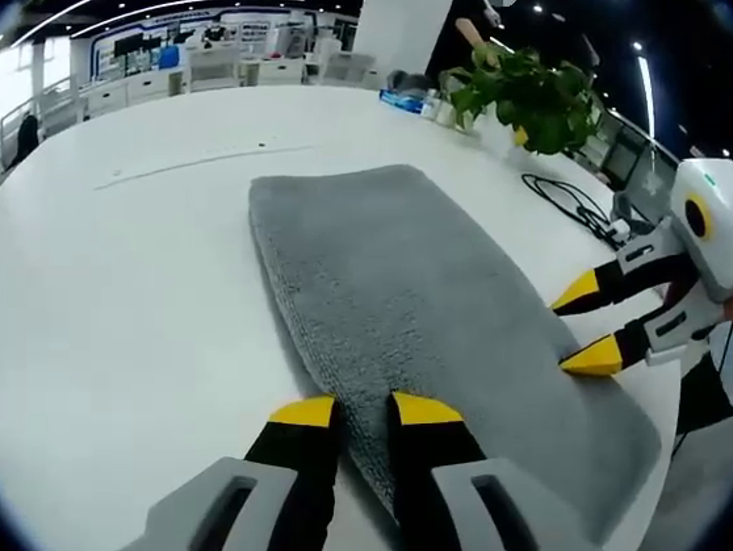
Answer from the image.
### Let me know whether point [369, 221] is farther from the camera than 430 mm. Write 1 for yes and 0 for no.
0

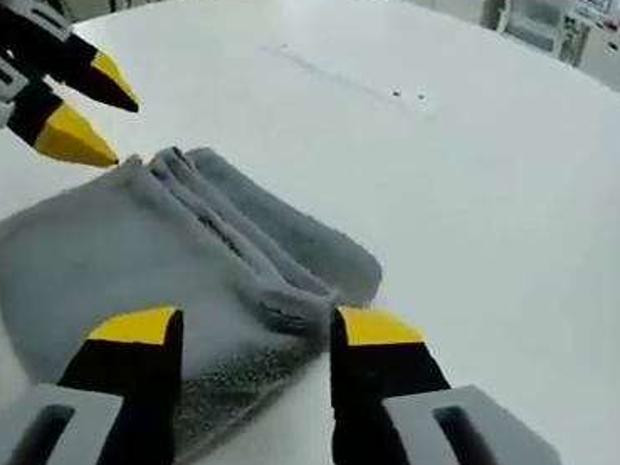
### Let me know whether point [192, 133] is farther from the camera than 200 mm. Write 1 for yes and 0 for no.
1

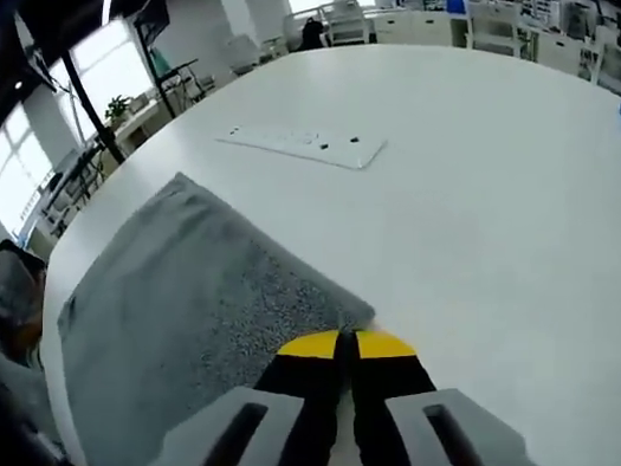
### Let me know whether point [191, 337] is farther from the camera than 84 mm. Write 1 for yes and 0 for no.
1

